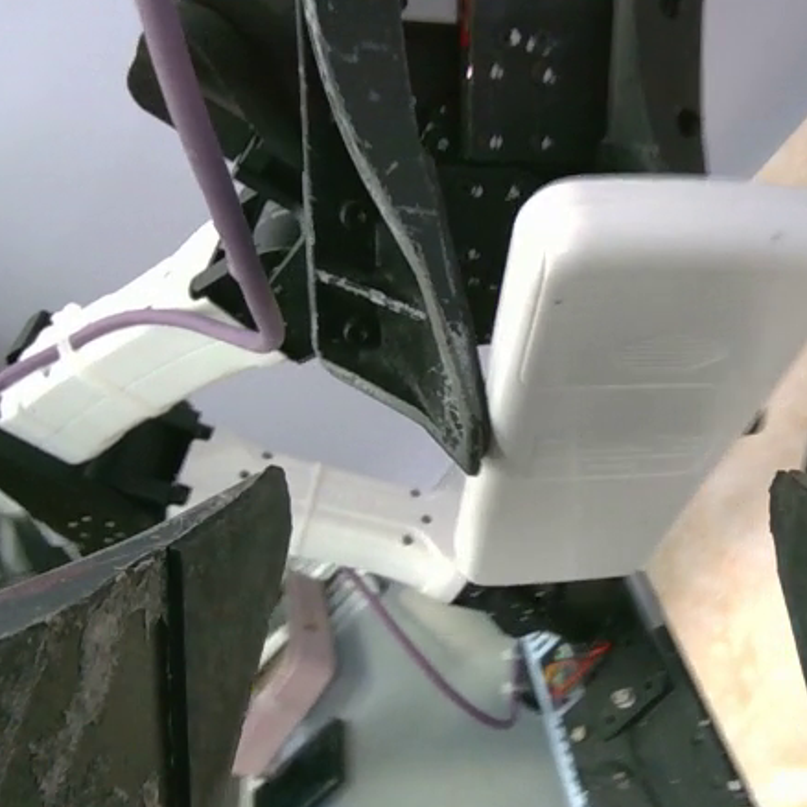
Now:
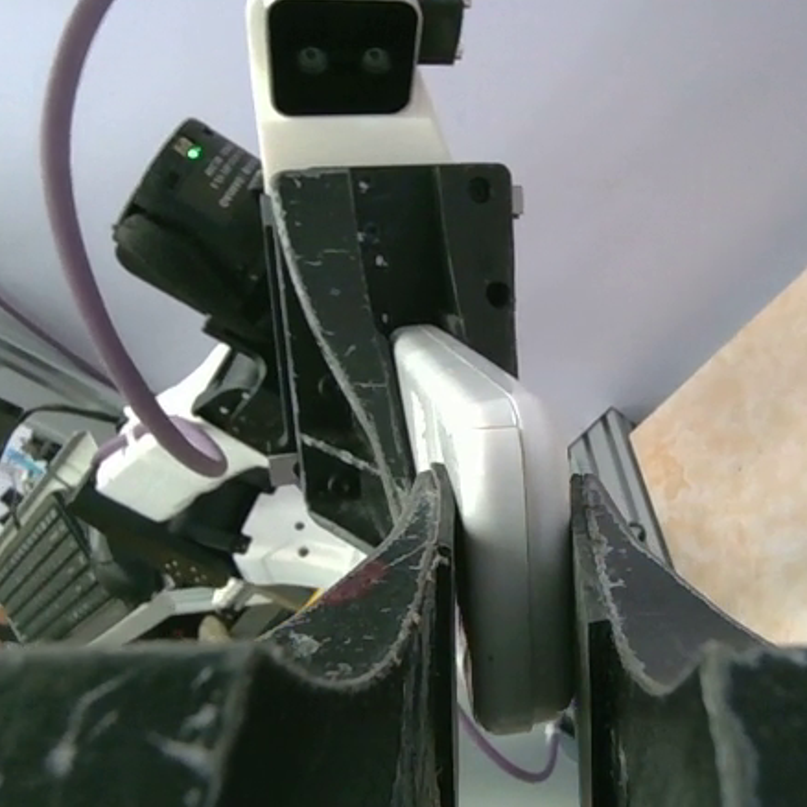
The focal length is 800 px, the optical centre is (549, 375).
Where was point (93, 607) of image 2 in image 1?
hidden
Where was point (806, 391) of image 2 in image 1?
hidden
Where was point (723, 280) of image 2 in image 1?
hidden
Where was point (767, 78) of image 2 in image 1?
hidden
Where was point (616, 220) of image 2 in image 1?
hidden
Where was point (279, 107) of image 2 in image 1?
moved
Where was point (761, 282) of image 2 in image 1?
hidden
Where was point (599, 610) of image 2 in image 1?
on the gripper
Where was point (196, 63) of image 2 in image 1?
[79, 33]
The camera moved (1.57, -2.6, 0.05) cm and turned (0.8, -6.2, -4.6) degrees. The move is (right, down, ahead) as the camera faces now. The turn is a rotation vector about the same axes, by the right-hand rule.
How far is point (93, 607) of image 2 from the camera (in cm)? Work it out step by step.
Match in image 1: hidden, so can't triangulate
Estimated depth ~ 82.1 cm
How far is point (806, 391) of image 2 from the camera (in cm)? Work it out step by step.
Match in image 1: hidden, so can't triangulate
Estimated depth ~ 66.6 cm
